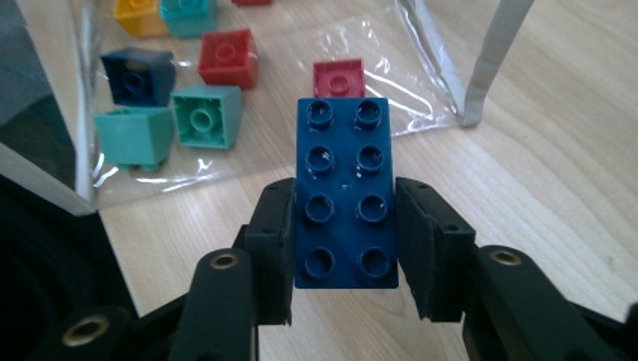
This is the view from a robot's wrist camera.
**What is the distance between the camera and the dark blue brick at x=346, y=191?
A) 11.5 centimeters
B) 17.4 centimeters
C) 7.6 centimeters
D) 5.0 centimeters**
A) 11.5 centimeters

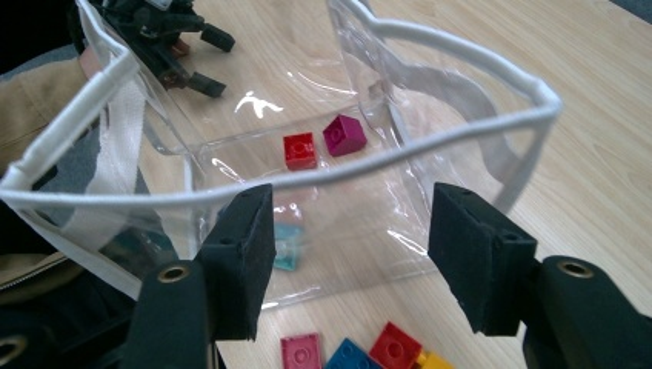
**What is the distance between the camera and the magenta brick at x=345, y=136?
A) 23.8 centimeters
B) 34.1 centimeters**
B) 34.1 centimeters

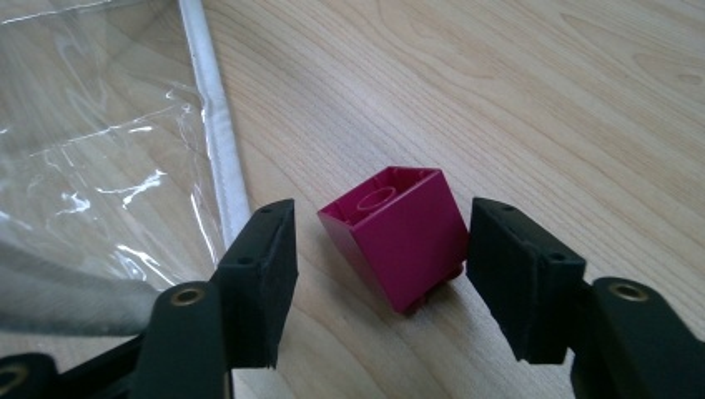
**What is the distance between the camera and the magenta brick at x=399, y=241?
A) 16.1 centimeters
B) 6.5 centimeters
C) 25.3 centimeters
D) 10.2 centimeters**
D) 10.2 centimeters

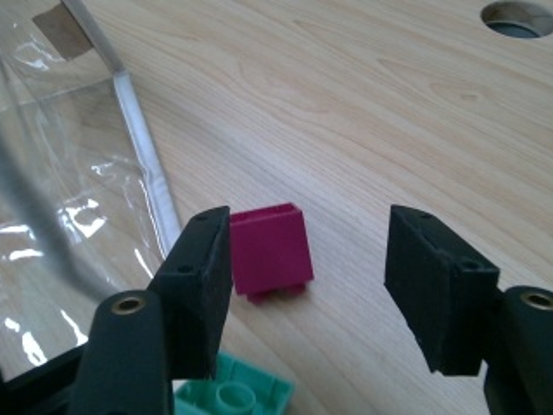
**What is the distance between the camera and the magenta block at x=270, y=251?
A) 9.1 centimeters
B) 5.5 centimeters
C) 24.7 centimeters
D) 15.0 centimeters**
D) 15.0 centimeters

